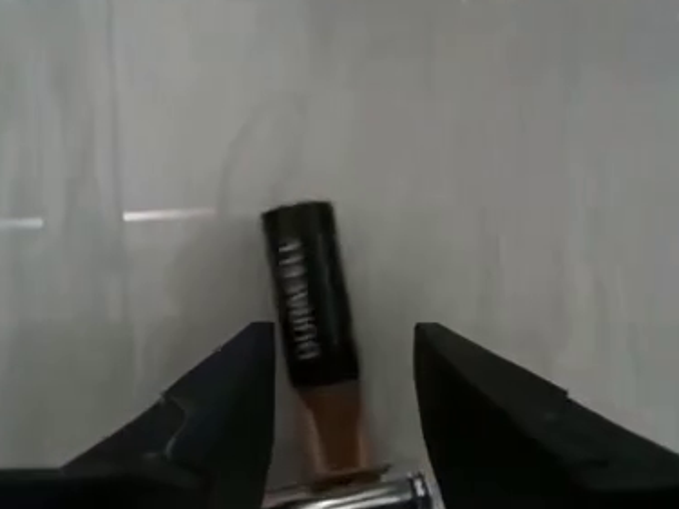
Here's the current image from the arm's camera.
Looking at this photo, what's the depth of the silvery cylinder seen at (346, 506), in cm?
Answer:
10.6 cm or so.
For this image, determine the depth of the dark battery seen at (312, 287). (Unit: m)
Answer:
It's roughly 0.105 m from the lens.
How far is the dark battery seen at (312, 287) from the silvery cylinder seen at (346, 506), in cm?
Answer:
Estimated: 3.9 cm.
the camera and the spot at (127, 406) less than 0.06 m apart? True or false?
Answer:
false
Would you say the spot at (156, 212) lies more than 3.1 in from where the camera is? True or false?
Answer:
true
